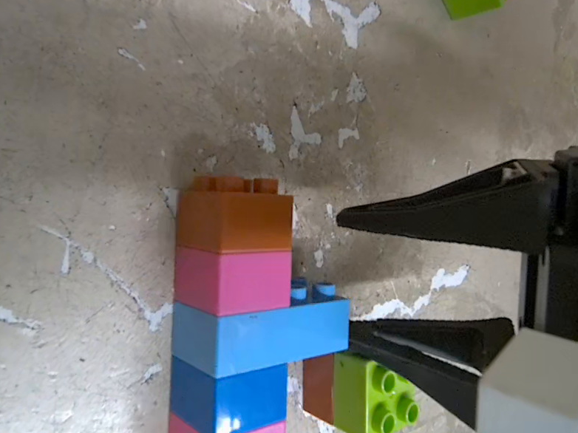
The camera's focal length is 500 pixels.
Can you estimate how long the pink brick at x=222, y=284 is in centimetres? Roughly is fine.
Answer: 4cm
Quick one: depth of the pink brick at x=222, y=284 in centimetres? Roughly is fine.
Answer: 17cm
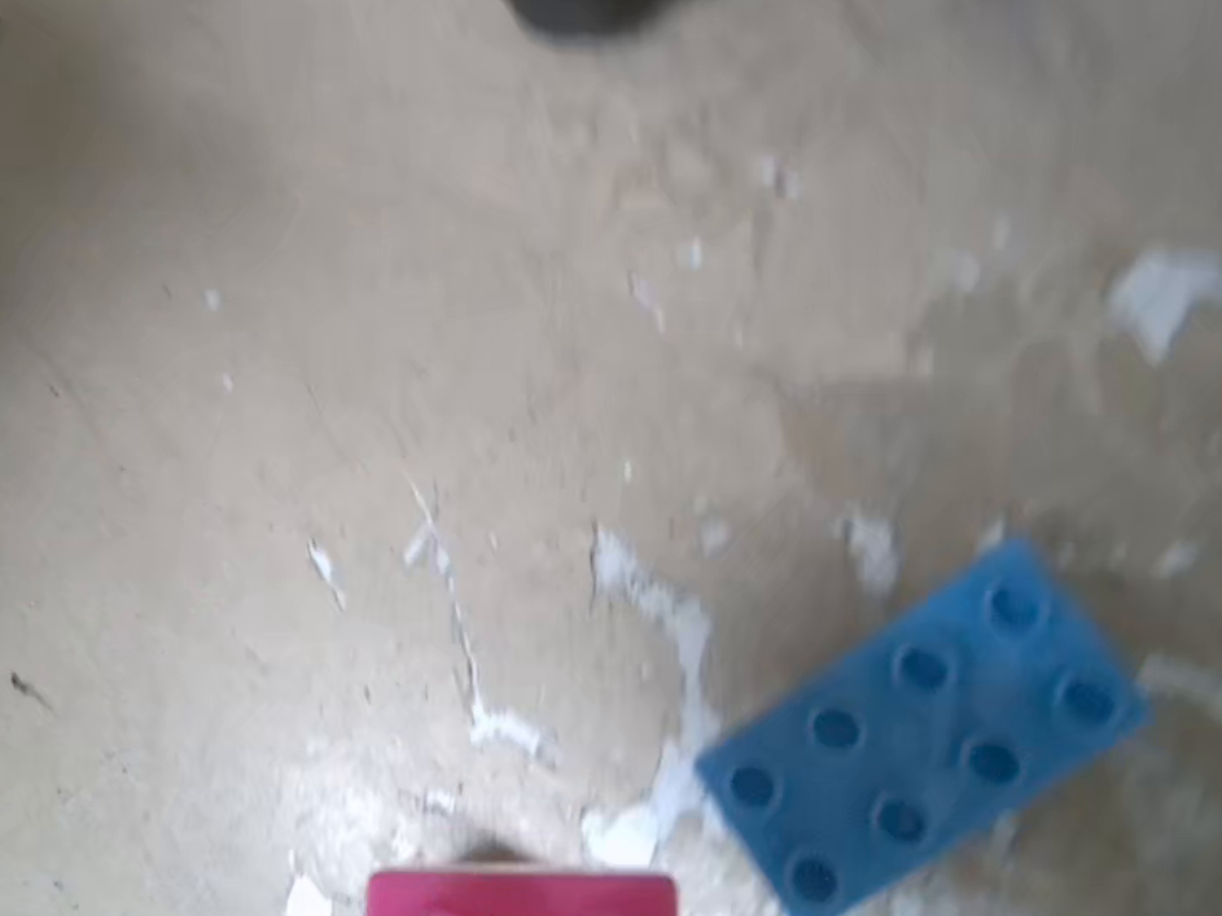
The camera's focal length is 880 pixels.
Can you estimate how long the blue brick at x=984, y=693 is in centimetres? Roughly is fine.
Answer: 6cm
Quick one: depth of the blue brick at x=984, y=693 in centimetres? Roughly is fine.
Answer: 14cm
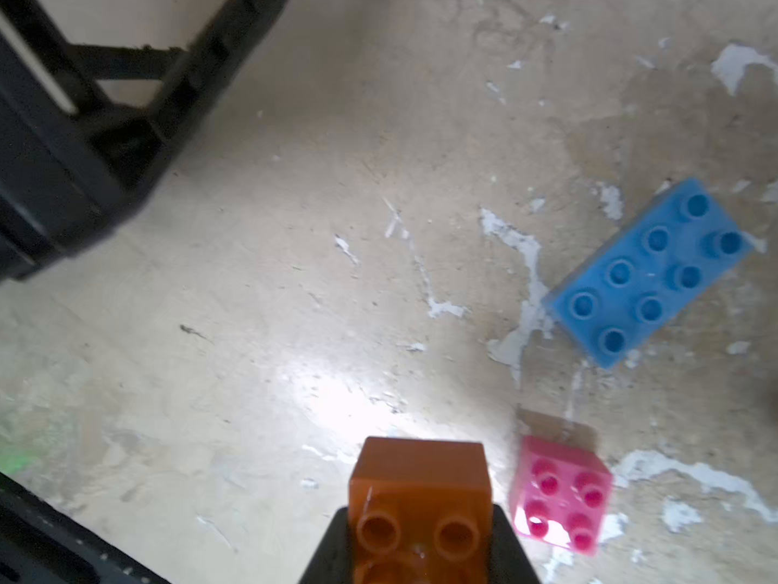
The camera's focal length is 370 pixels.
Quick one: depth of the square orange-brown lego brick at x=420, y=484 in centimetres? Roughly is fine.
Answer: 8cm
